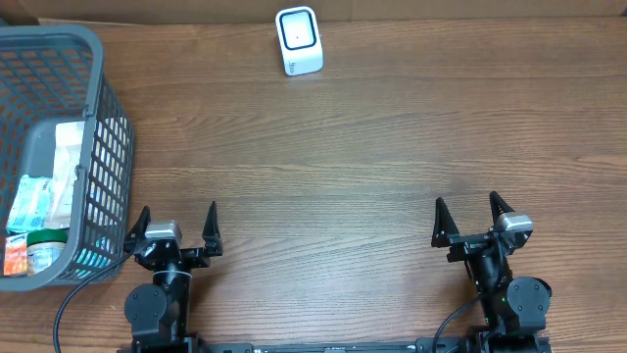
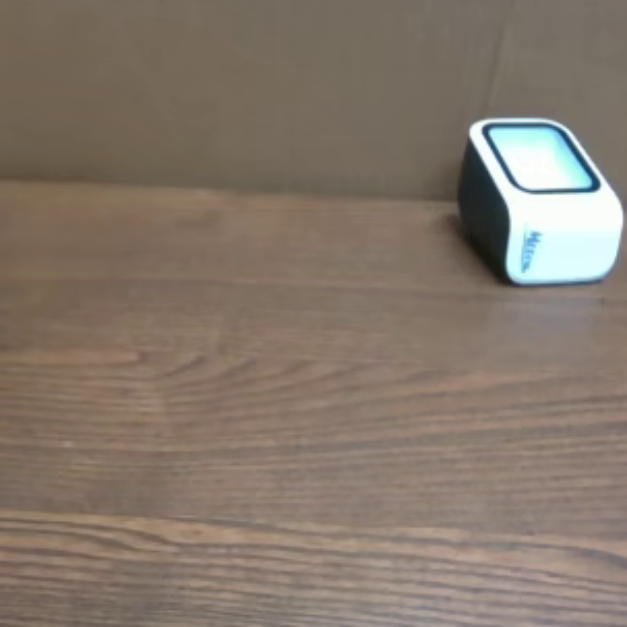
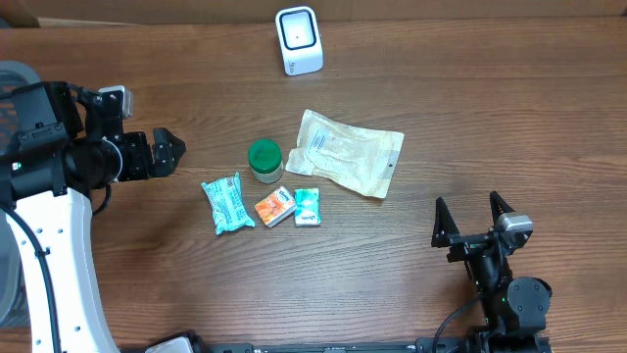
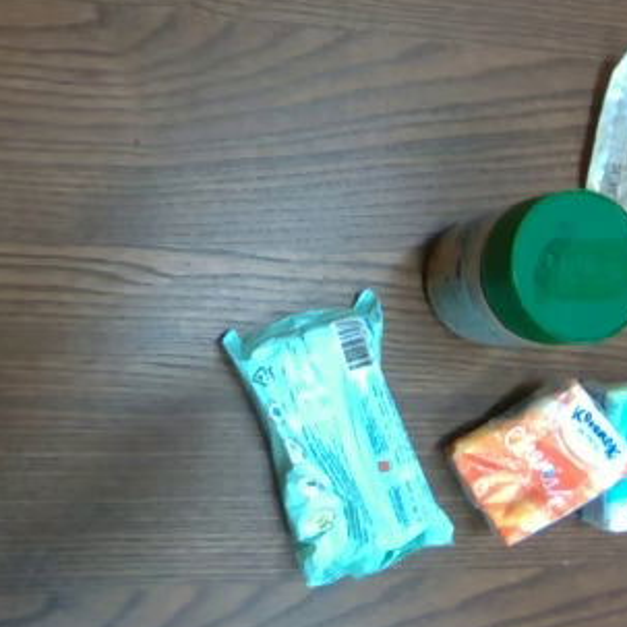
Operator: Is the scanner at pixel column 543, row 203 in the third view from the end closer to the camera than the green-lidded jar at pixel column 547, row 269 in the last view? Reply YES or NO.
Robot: NO
